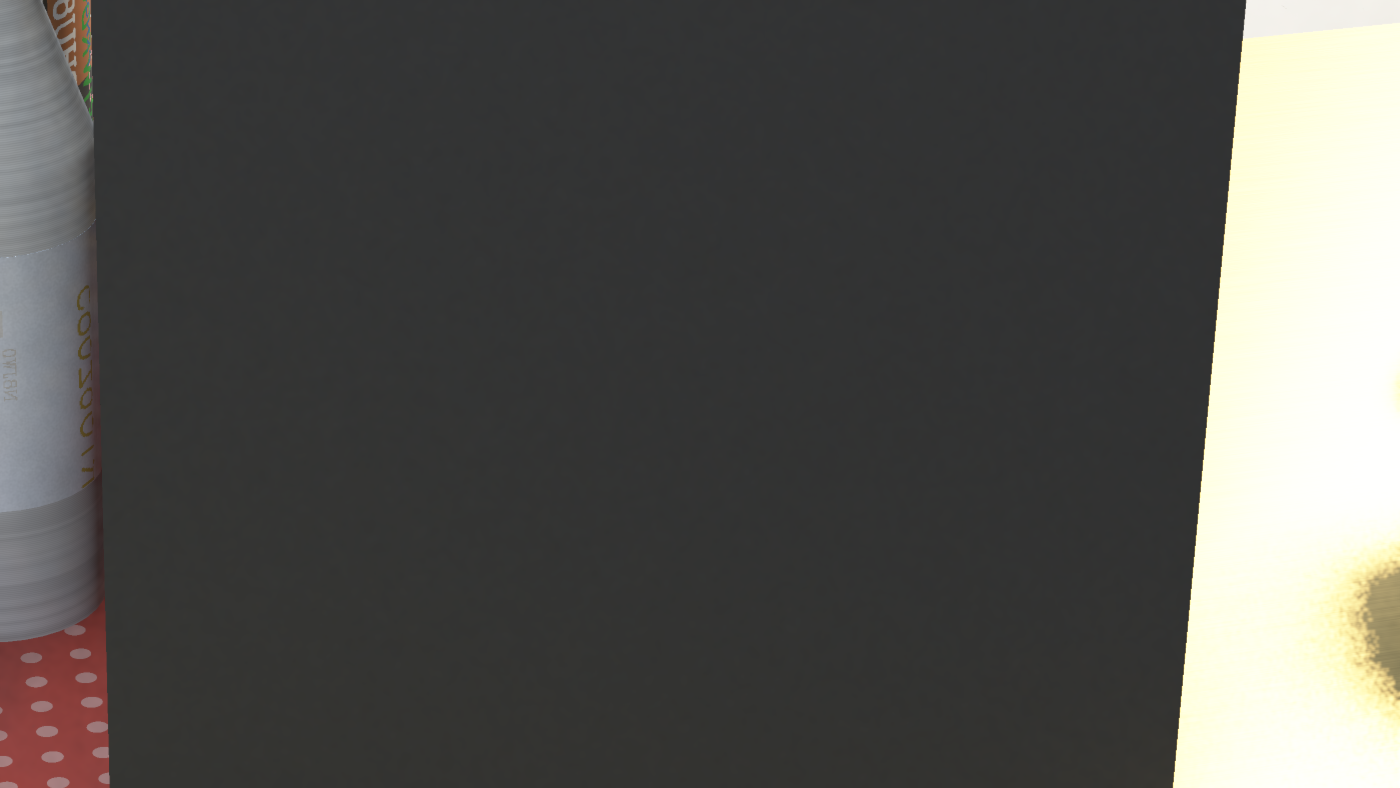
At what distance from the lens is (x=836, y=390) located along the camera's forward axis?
114.0cm

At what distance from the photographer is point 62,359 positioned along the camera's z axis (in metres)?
1.24

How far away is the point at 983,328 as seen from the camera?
113.4 cm

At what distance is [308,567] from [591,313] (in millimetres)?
99

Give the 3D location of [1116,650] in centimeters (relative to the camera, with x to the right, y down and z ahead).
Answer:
(10.5, 6.5, 117.5)

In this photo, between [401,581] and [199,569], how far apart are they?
5.0 centimetres

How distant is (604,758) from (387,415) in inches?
4.39

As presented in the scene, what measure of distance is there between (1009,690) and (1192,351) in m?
0.10

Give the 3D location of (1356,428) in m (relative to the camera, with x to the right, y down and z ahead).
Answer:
(0.200, 0.011, 1.421)

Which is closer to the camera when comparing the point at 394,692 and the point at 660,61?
the point at 660,61

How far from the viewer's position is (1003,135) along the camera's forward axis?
111.2 cm

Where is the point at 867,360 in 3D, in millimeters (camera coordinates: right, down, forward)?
(41, -8, 1137)

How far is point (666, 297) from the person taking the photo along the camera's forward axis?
1.13 m

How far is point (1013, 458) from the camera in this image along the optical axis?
3.773 ft

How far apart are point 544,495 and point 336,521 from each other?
0.05 metres

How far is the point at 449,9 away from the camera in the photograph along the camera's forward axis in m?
1.09

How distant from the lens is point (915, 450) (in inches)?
45.20

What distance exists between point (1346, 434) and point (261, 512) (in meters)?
0.41

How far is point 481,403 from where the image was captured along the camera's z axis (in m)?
1.14
